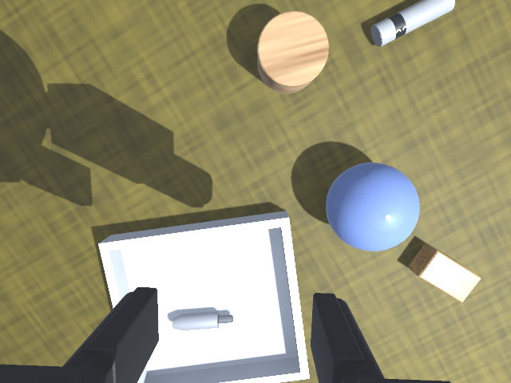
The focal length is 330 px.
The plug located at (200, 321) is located 12 centimetres from the end effector's fingertips.
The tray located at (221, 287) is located 11 centimetres from the end effector's fingertips.
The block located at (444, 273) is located 17 centimetres from the end effector's fingertips.
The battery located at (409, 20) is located 20 centimetres from the end effector's fingertips.
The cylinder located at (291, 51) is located 15 centimetres from the end effector's fingertips.
